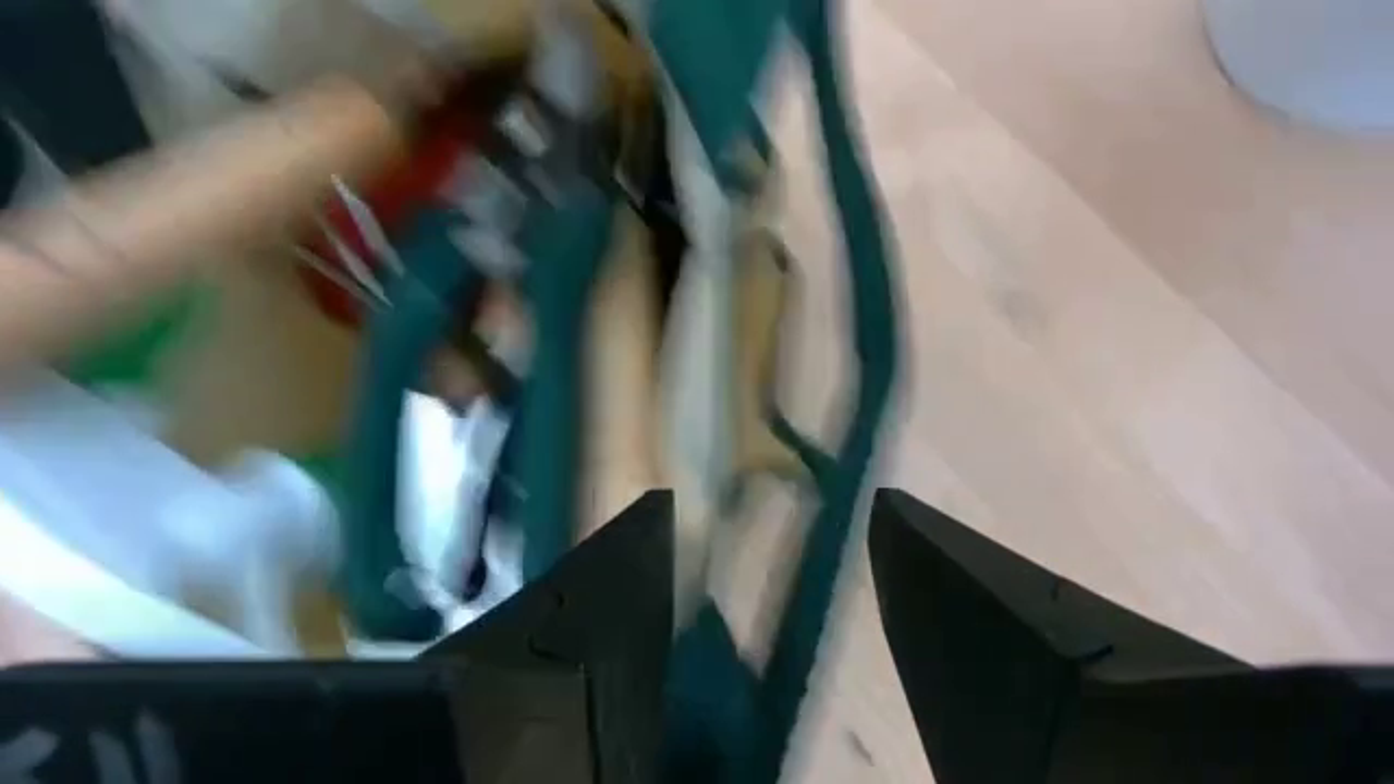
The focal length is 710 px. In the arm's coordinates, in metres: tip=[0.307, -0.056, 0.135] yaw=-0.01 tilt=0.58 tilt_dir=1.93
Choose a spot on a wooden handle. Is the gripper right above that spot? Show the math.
Wooden handle: pixel (123, 262)
Spot straight below the gripper: (822, 520)
Error right in the image ≈ -0.109 m
Error up in the image ≈ 0.042 m
Image right, in the arm's axes = (cos(yaw), sin(yaw)) = (cos(-0.01), sin(-0.01)) = (1.000, -0.010)
Image up, in the arm's axes = (-sin(yaw), cos(yaw)) = (0.010, 1.000)
Move = error right × image right + error up × image up = -0.109 × (1.000, -0.010) + 0.042 × (0.010, 1.000) = (-0.109, 0.043) m
Goal = tip + move = (0.307, -0.056) + (-0.109, 0.043) = (0.198, -0.013) m
Length of the move = √((-0.109)² + 0.043²) = 0.117 m
Lined up (within 0.02 m)? 0.117 ≥ 0.02, so no
